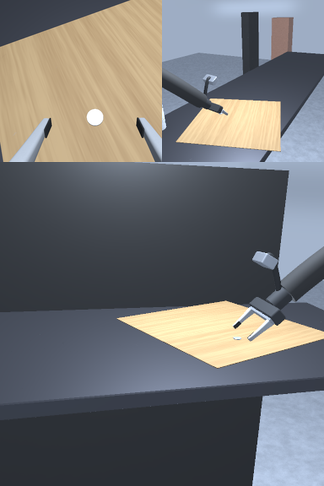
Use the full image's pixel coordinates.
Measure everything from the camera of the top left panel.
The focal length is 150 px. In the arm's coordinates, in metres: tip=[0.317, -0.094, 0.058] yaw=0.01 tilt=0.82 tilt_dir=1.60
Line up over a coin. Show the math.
Coin: at (95, 117)
Spot straight below the gripper: (93, 123)
Error right in the image ≈ 0.001 m
Error up in the image ≈ 0.007 m
Image right, in the arm's axes = (cos(yaw), sin(yaw)) = (cos(0.01), sin(0.01)) = (1.000, 0.010)
Image up, in the arm's axes = (-sin(yaw), cos(yaw)) = (-0.010, 1.000)
Move = error right · image right + error up · image up = 0.001 · (1.000, 0.010) + 0.007 · (-0.010, 1.000) = (0.001, 0.007) m
Goal = tip + move = (0.317, -0.094) + (0.001, 0.007) = (0.318, -0.087) m
Length of the move = √(0.001² + 0.007²) = 0.007 m
Lined up before moving (within 0.02 m)? 0.007 < 0.02, so yes
